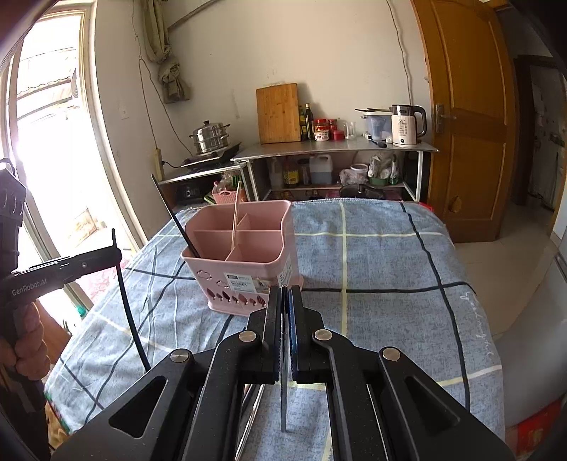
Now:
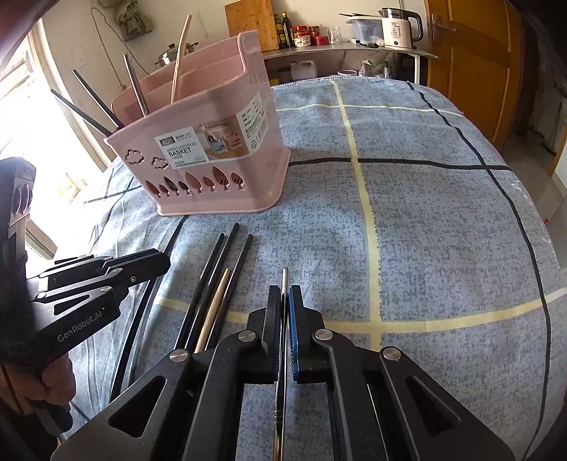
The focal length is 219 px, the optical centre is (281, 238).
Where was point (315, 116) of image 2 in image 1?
[324, 246]
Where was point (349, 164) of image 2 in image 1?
[339, 294]
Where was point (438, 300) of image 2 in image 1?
hidden
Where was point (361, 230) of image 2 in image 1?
hidden
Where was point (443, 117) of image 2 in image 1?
[420, 241]
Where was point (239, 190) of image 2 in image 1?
hidden
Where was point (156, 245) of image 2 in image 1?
[211, 332]
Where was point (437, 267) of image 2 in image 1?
hidden
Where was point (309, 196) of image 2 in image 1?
hidden
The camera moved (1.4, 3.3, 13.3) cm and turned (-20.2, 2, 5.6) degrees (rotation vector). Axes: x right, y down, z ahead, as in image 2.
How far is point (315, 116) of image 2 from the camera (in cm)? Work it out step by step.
Match in image 1: (324, 246)
Lens distortion: too large to triangulate
Estimated depth: about 27.0 cm
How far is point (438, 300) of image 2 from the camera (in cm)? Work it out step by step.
Match in image 1: hidden, so can't triangulate
Estimated depth: about 10.7 cm
